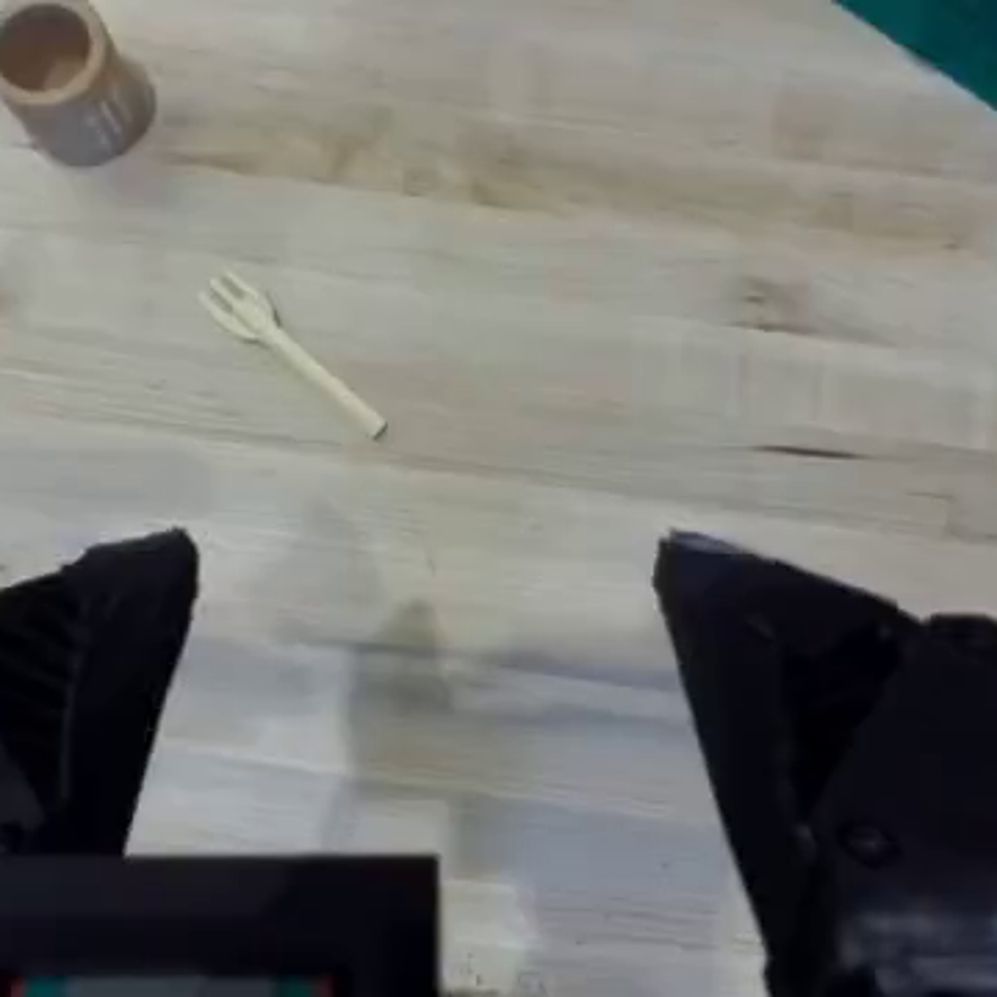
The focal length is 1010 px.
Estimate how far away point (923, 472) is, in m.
0.49
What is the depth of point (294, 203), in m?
0.51
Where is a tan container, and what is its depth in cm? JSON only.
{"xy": [81, 98], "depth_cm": 45.9}
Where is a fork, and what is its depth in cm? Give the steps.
Location: (234, 300)
Opposite edges: (210, 285), (364, 399)
Size in pixels = √((364 − 210)² + (399 − 285)²) = 192 px
Actual size ≈ 9.5 cm
Depth = focal length × actual size ÷ size in pixels = 1010 × 9.5 ÷ 192 = 50.0 cm
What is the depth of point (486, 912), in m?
0.46
